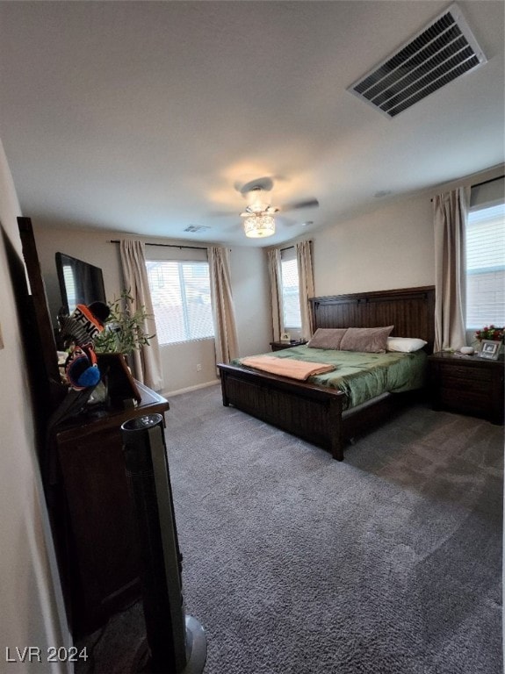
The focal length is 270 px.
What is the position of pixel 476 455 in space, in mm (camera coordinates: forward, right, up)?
(2172, 1806, -953)

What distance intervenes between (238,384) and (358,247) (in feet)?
8.94

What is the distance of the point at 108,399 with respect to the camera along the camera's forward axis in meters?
1.35

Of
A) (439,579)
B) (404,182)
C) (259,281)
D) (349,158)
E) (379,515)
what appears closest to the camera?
(439,579)

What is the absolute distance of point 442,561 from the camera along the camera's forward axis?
4.42 feet

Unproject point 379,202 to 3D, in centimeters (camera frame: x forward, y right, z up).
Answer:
(348, 164, 174)

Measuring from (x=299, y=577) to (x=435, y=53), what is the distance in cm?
269

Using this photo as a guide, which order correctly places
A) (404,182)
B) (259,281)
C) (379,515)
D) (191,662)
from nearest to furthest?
(191,662) → (379,515) → (404,182) → (259,281)

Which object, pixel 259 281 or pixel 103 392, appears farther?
pixel 259 281

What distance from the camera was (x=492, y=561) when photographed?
1329 millimetres

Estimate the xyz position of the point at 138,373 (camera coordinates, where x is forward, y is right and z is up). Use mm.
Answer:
(3961, -1679, -536)

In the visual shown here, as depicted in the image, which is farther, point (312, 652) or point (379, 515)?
point (379, 515)

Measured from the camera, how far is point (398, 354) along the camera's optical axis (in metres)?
3.15

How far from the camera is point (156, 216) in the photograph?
3291 mm

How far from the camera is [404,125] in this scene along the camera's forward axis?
6.14 feet

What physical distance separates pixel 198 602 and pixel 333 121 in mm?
2815

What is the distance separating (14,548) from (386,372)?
111 inches

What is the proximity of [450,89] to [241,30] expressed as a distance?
1299mm

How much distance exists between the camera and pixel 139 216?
3.24 m

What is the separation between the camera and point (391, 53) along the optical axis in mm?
1303

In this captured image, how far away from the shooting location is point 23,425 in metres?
0.86

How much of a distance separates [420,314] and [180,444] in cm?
325
